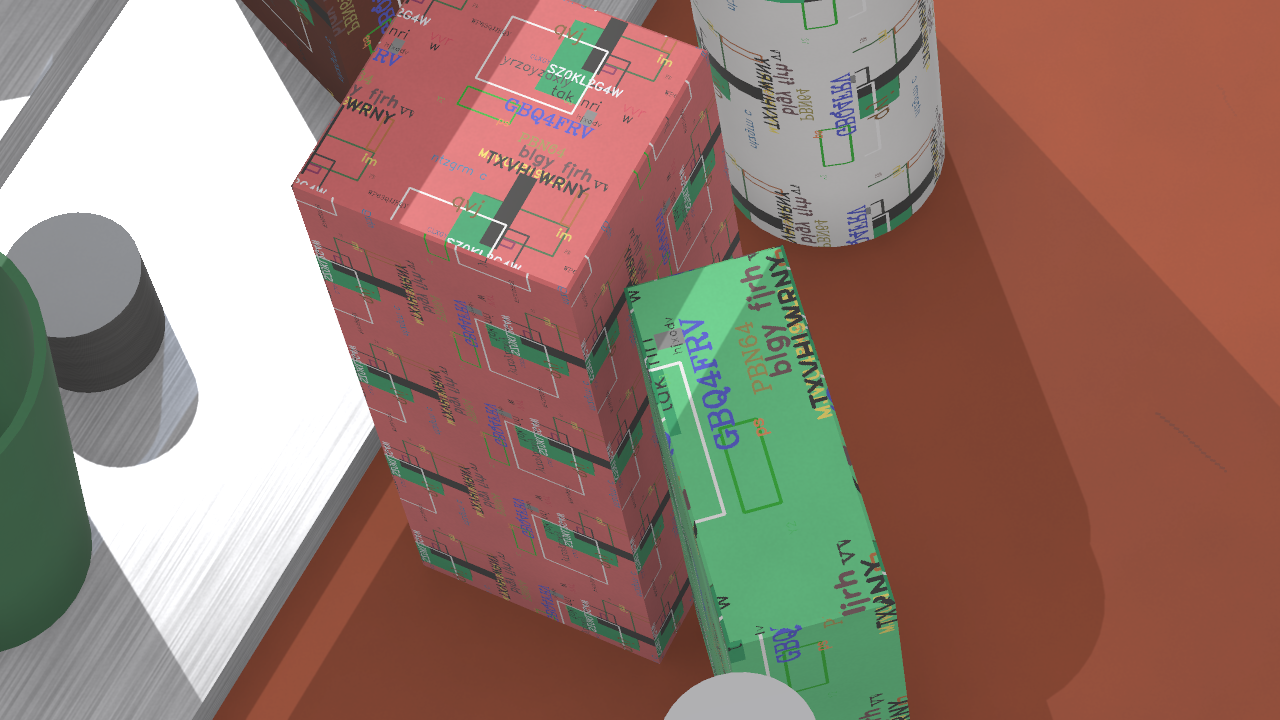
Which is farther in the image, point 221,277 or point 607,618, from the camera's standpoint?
point 221,277

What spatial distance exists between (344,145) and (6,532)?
16.2 centimetres

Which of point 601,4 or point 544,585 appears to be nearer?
point 544,585

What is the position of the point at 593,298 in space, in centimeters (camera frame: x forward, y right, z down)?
(94.2, -1.1, -1.4)

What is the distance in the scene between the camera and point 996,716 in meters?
1.080

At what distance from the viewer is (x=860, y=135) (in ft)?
3.607

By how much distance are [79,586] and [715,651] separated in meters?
0.196

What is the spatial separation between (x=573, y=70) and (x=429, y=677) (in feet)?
0.711

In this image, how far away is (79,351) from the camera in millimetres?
1123

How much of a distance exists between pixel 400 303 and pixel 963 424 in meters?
0.208

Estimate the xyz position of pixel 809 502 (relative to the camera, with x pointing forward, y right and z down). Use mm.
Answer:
(917, 37, 32)

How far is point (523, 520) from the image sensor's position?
105.5 cm

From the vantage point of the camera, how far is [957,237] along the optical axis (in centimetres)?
115.1

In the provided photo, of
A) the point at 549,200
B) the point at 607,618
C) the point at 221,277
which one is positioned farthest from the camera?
the point at 221,277

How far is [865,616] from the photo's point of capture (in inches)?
35.69

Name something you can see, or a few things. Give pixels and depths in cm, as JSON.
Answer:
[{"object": "box", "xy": [766, 488], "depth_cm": 92.0}]

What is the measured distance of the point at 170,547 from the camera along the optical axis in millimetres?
1117

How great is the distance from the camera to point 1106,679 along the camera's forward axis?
108.2cm
